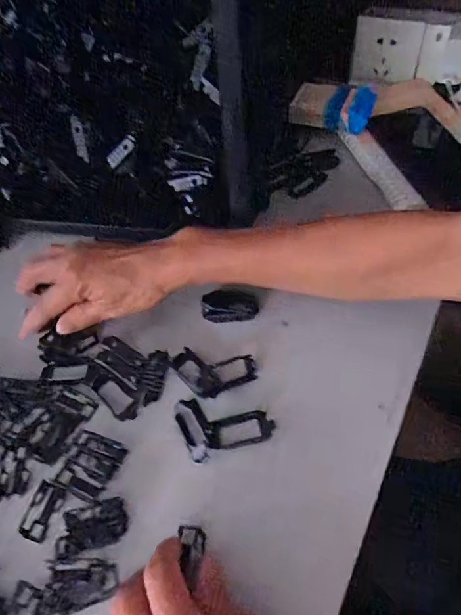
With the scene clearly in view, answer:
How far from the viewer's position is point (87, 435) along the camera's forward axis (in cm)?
34.0

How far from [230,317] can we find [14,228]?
256 millimetres

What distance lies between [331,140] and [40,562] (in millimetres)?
501

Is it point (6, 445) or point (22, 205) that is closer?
point (6, 445)

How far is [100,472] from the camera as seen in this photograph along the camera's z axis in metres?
0.333

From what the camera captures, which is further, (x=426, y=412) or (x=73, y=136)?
(x=426, y=412)

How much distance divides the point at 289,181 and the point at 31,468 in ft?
1.260

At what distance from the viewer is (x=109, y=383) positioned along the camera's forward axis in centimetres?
36.9

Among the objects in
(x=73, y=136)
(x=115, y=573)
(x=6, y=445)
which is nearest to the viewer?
(x=115, y=573)

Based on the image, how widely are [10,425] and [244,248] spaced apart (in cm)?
23.6

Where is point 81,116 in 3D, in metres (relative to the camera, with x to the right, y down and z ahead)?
(-0.156, -0.200, 0.454)

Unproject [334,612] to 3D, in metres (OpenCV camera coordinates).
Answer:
(0.066, 0.193, 0.275)

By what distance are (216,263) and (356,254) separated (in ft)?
0.353

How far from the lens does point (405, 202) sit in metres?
0.456

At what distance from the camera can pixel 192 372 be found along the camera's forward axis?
36.9cm

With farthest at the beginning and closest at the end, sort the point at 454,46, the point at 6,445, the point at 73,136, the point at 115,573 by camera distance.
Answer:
the point at 454,46 → the point at 73,136 → the point at 6,445 → the point at 115,573

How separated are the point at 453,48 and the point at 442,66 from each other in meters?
0.030

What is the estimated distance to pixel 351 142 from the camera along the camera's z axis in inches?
20.29

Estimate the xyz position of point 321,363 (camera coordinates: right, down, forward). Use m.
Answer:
(0.078, 0.047, 0.371)

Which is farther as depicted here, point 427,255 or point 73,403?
point 73,403

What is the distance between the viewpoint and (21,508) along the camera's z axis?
12.68 inches

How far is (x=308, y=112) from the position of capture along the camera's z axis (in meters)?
0.518

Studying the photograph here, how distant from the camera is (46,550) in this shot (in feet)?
0.993
